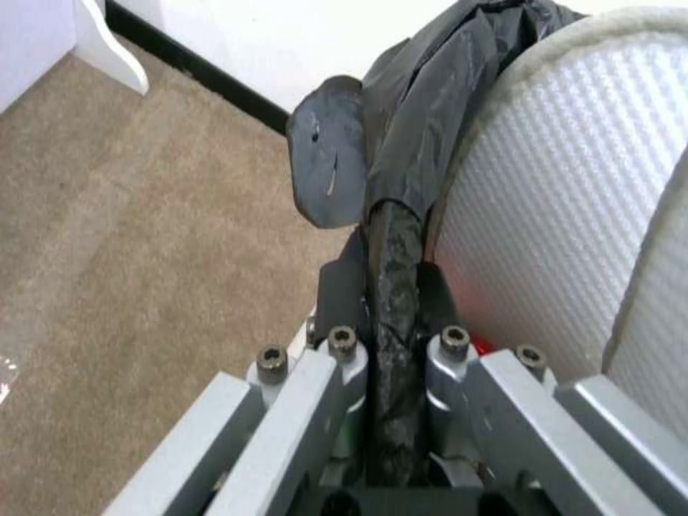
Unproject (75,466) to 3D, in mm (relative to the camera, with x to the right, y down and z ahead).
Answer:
(-332, 195, 428)

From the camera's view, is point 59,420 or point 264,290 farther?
point 264,290

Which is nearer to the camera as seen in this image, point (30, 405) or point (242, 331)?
point (30, 405)

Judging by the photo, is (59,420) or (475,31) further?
(59,420)

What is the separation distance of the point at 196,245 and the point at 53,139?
267 millimetres

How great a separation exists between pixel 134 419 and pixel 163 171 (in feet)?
1.16

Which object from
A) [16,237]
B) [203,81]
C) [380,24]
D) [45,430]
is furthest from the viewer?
[203,81]

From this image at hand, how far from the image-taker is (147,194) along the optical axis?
631 mm

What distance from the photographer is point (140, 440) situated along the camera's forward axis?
18.50 inches

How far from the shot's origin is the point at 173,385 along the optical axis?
518 millimetres

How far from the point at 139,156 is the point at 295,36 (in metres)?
0.37

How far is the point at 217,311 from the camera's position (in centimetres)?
60.0

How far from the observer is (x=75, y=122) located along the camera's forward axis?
0.62 meters

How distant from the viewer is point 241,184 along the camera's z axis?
0.75 meters

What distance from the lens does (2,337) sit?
0.45 meters

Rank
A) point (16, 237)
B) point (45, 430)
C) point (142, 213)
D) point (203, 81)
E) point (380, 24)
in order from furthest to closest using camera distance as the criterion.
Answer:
point (203, 81) → point (380, 24) → point (142, 213) → point (16, 237) → point (45, 430)

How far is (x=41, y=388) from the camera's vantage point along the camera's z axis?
0.45 m

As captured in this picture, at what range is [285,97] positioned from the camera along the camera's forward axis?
0.84 m

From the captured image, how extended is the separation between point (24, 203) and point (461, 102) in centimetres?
66.3

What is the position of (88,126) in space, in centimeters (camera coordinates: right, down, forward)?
(-46.7, -17.6, 63.3)

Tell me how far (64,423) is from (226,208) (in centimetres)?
37.0

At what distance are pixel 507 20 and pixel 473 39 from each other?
19 mm

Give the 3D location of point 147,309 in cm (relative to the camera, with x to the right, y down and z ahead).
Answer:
(-30.9, 6.3, 54.7)
